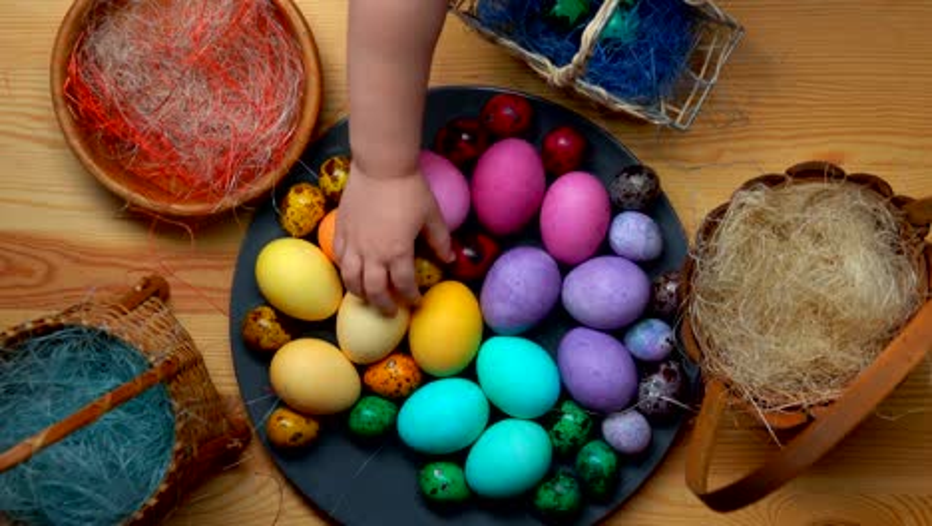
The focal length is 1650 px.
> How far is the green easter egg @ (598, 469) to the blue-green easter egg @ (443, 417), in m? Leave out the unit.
0.096
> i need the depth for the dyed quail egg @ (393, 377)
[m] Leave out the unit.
0.982
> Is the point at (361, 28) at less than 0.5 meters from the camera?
nope
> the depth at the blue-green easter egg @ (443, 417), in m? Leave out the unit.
0.963
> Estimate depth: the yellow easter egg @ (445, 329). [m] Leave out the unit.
0.969
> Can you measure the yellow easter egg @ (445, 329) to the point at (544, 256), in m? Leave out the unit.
0.075
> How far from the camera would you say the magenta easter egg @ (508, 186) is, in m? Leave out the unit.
0.977
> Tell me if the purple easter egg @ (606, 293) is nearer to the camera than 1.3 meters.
yep
